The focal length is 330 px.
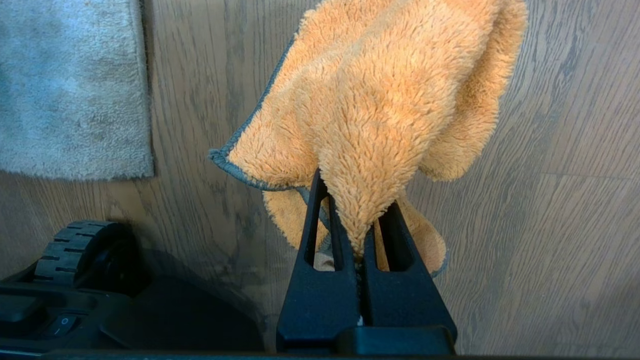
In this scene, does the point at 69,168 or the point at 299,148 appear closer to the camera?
the point at 299,148

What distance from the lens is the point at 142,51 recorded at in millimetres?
397

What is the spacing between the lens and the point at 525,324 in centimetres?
55.2

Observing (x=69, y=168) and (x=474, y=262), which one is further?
(x=474, y=262)

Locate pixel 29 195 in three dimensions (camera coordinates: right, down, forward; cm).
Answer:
(-44.4, 2.4, 49.1)

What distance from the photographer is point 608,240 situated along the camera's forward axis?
485mm

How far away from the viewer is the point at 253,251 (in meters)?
0.51

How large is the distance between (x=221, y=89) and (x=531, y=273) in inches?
21.44

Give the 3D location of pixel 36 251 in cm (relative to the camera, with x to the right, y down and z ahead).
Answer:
(-46.7, 11.7, 53.0)

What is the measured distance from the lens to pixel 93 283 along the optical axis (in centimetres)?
41.7

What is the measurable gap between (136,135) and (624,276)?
2.515 ft

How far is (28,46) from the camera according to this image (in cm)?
39.8

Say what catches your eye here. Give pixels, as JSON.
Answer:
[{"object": "cloth", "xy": [380, 89]}]

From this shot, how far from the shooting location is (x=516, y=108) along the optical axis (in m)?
0.41

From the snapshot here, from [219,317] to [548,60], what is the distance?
1.878 feet

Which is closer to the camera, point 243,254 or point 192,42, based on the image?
point 192,42

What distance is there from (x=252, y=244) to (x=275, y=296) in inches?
4.06

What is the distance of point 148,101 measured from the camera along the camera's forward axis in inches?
16.87
